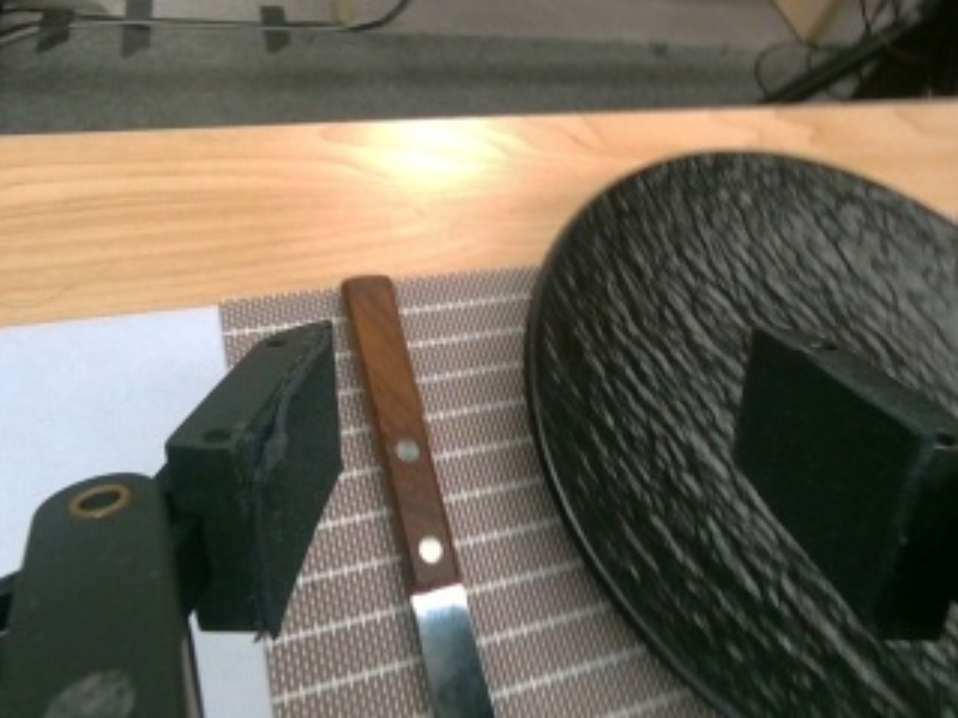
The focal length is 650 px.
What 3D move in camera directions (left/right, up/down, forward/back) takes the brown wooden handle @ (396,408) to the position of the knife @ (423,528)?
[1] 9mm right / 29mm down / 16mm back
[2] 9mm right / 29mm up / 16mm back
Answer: 1
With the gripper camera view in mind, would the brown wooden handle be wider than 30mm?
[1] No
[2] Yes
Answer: 1
